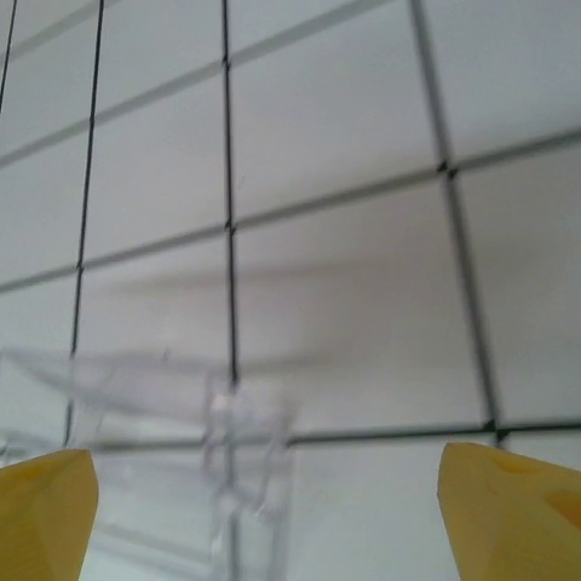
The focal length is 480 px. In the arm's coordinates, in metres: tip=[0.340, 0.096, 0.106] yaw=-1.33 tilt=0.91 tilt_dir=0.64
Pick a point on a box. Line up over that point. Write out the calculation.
Box: at (148, 461)
Spot straight below the gripper: (383, 470)
Offset right in the image ≈ -0.107 m
Offset up in the image ≈ 0.006 m
Image right, in the arm's axes = (cos(yaw), sin(yaw)) = (cos(-1.33), sin(-1.33)) = (0.238, -0.971)
Image up, in the arm's axes = (-sin(yaw), cos(yaw)) = (0.971, 0.238)
Move = offset right × image right + offset up × image up = -0.107 × (0.238, -0.971) + 0.006 × (0.971, 0.238) = (-0.020, 0.105) m
Target = tip + move = (0.340, 0.096) + (-0.020, 0.105) = (0.320, 0.201) m
Length of the move = √((-0.020)² + 0.105²) = 0.107 m
Lined up before the move (within 0.02 m)? 0.107 ≥ 0.02, so no
